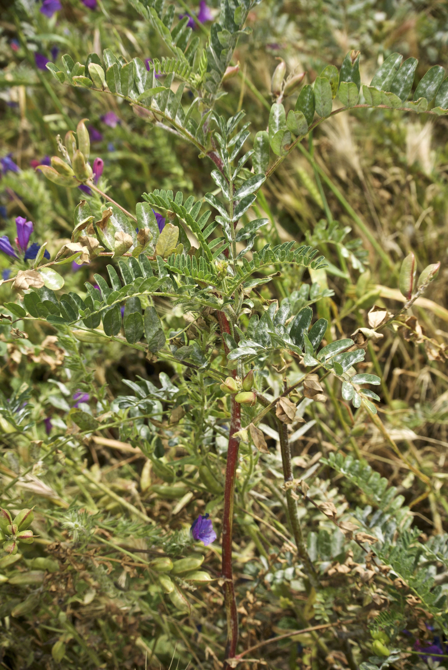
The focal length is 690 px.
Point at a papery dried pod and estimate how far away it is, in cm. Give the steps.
Location: (84, 139)
Endpoints: (81, 119), (86, 161)
Size in the image = √((86 - 81)² + (161 - 119)²) = 42 px
True size ≈ 2.8 cm
Distance = focal length · true size / size in the image = 690 · 2.8 / 42 = 46.0 cm
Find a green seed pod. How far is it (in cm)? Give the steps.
Location: (407, 276)
Endpoints: (406, 299), (411, 251)
Size in the image = √((411 - 406)² + (299 - 251)²) = 48 px
True size ≈ 3.4 cm
Distance = focal length · true size / size in the image = 690 · 3.4 / 48 = 48.9 cm
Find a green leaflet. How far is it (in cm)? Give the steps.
Location: (404, 79)
Endpoints: (398, 97), (412, 58)
Size in the image = √((412 - 398)² + (97 - 58)²) = 41 px
True size ≈ 2.6 cm
Distance = focal length · true size / size in the image = 690 · 2.6 / 41 = 43.8 cm
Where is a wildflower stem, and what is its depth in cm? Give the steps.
Location: (228, 515)
Endpoints: (220, 311), (225, 665)
Size in the image = √((225 - 220)² + (665 - 311)²) = 354 px
True size ≈ 24.6 cm
Distance = focal length · true size / size in the image = 690 · 24.6 / 354 = 47.9 cm
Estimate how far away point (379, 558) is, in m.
0.509
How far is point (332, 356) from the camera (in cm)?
43.2
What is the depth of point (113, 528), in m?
0.547
